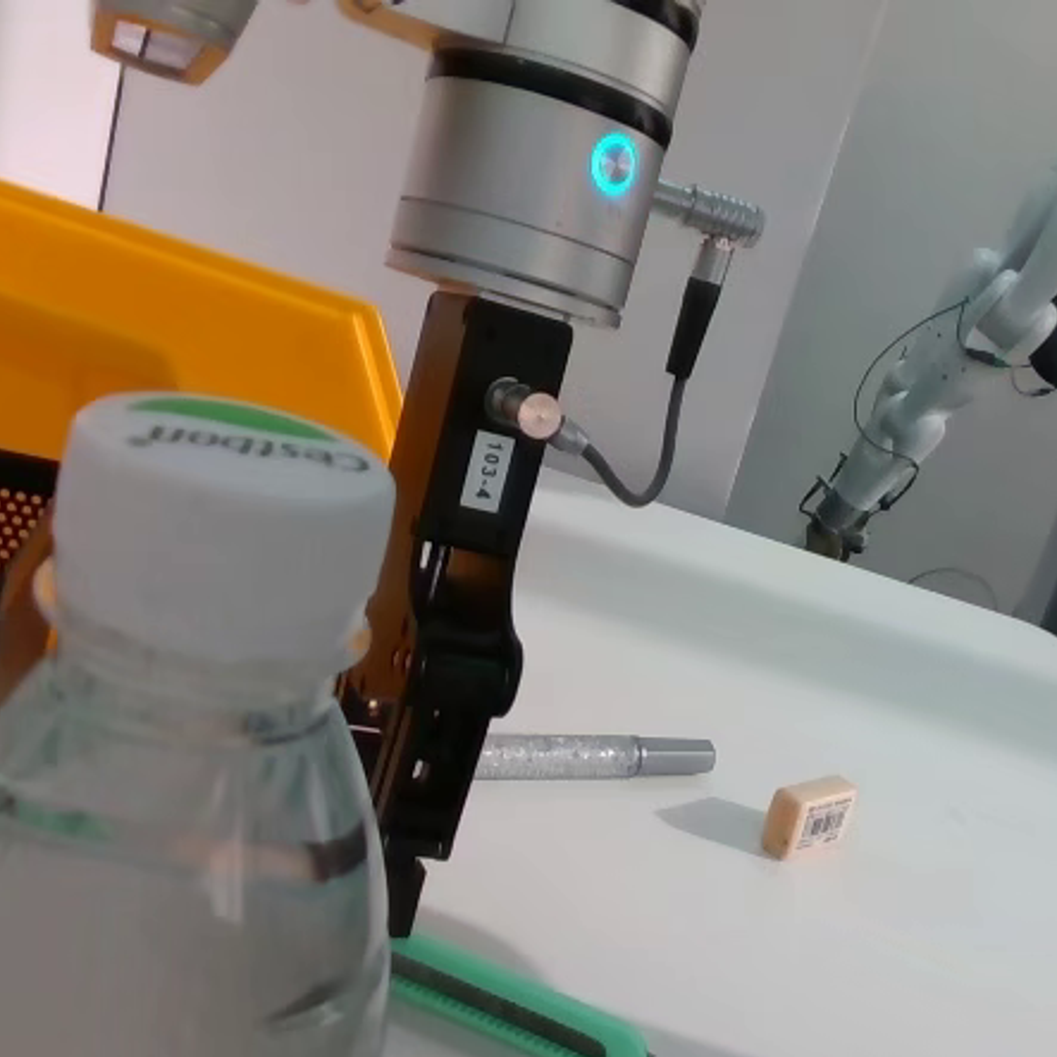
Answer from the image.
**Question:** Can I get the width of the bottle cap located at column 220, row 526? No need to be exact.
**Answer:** 3 centimetres

